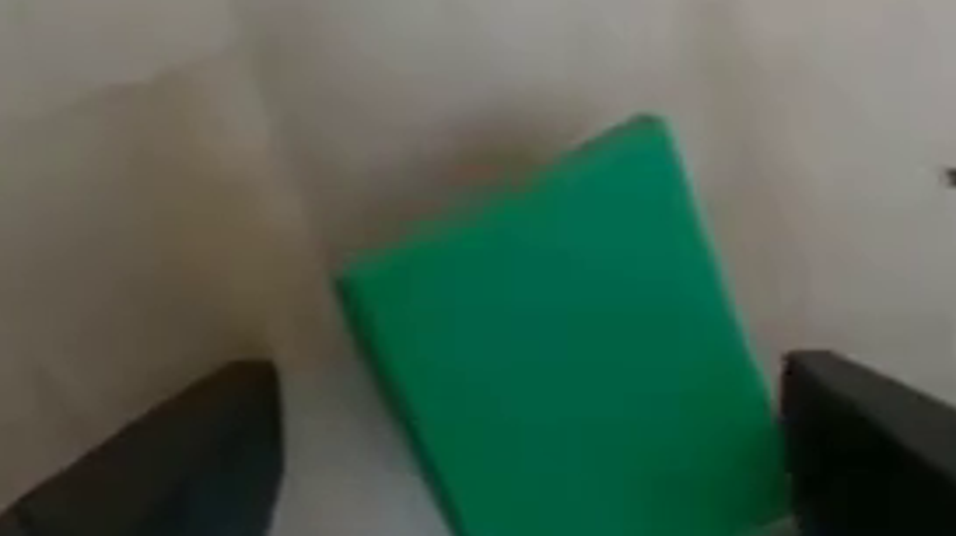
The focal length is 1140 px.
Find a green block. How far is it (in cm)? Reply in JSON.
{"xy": [544, 313], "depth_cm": 9.0}
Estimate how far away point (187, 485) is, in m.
0.079
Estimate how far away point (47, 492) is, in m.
0.077
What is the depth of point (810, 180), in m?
0.115
